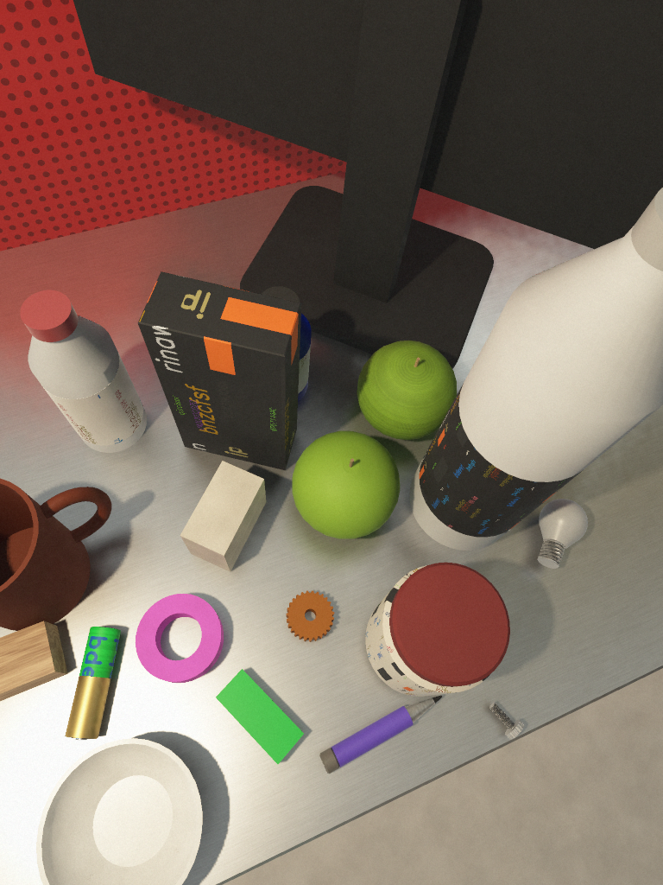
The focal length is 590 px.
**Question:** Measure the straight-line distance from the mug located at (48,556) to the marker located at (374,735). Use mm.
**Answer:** 246

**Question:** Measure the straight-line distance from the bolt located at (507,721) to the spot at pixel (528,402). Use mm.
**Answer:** 257

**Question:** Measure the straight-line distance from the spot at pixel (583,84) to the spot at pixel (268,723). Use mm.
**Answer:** 456

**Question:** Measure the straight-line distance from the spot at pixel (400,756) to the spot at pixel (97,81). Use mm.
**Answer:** 647

